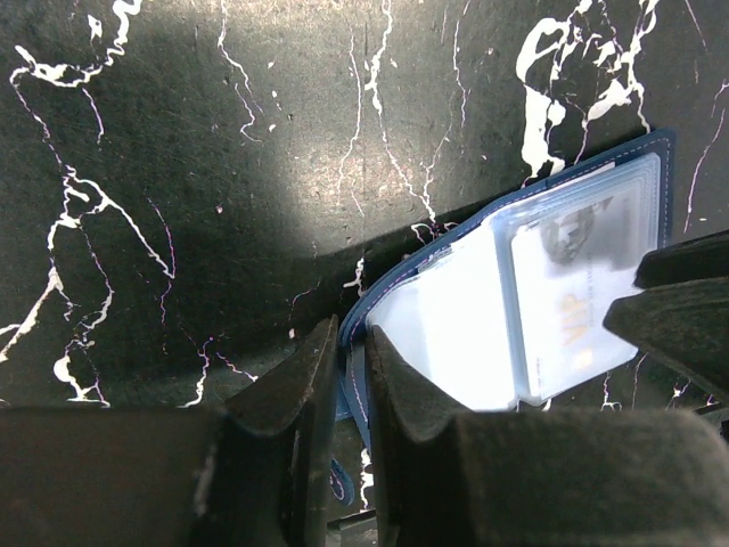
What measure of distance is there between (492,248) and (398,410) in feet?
0.336

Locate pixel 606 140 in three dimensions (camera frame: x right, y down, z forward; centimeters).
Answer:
(9.6, -5.2, 17.0)

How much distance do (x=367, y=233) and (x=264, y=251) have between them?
0.036 m

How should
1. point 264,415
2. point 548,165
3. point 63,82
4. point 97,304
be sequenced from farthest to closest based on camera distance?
point 548,165 > point 97,304 > point 63,82 > point 264,415

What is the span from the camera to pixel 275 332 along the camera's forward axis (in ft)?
0.528

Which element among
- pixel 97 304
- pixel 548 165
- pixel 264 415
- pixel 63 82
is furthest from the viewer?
pixel 548 165

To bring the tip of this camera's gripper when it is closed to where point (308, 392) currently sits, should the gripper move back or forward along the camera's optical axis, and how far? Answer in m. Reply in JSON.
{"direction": "back", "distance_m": 0.062}

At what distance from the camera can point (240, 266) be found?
0.480ft

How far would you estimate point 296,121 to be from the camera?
0.132 m

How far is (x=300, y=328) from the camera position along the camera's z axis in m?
0.164

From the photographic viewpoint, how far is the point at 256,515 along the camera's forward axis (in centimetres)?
5.1

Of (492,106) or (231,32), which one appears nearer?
(231,32)

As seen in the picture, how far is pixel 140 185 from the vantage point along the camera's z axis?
0.126m

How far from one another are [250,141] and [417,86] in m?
0.055

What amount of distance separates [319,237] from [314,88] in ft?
0.153

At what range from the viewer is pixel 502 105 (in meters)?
0.150

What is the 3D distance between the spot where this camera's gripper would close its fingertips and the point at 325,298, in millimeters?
19

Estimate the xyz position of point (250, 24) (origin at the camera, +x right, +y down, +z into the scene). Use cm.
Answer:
(-2.8, -6.7, 11.8)

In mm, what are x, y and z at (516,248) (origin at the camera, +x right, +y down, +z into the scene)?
(59, -10, 165)

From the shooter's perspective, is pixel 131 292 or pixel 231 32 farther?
pixel 131 292

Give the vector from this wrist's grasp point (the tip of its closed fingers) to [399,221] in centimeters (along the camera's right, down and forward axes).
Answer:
(1.7, -3.8, 0.8)

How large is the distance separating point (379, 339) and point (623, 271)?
0.393 ft

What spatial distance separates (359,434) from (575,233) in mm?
122

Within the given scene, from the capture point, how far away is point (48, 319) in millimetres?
135

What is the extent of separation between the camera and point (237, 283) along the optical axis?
148 mm

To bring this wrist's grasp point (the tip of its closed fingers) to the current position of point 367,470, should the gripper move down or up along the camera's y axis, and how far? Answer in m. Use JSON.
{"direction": "down", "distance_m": 0.072}

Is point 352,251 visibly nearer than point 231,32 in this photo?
No
